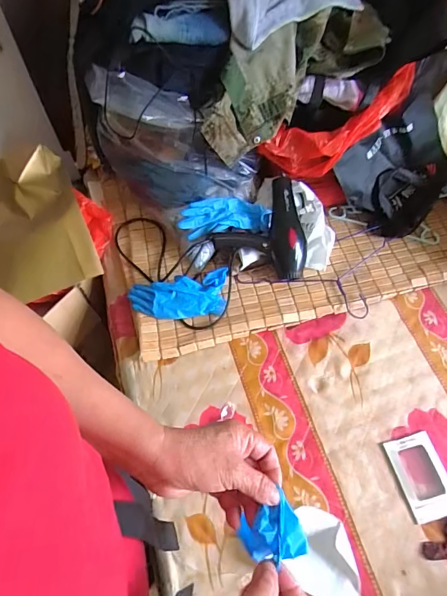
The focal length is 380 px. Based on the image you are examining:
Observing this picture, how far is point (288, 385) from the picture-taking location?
79.5cm

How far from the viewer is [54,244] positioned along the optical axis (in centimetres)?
85.1

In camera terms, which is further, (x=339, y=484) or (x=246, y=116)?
(x=246, y=116)

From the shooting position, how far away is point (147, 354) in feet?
2.688

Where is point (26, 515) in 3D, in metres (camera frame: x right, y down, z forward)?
(-0.081, 0.090, 0.159)

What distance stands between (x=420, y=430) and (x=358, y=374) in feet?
0.492

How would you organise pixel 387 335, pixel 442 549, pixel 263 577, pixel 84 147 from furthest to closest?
1. pixel 84 147
2. pixel 387 335
3. pixel 442 549
4. pixel 263 577

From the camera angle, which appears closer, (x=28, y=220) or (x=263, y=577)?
(x=263, y=577)

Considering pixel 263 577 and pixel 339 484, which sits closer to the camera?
pixel 263 577

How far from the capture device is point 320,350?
2.718ft

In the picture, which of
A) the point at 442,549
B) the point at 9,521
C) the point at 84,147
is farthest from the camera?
the point at 84,147

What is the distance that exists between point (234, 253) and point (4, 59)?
808mm

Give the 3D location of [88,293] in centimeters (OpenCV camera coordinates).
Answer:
(-33.4, -1.0, 95.1)

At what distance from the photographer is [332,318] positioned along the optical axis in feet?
2.815

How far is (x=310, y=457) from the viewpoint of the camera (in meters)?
0.727

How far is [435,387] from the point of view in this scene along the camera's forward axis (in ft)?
2.569

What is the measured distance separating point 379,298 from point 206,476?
0.697m

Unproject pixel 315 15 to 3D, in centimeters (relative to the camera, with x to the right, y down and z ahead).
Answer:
(18.6, -57.1, 77.6)

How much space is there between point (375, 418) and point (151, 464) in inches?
23.03

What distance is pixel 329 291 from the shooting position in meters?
0.878

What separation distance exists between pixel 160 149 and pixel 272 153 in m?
0.247

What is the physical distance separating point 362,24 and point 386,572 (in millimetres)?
1040

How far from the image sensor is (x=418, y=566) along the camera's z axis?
0.646 metres
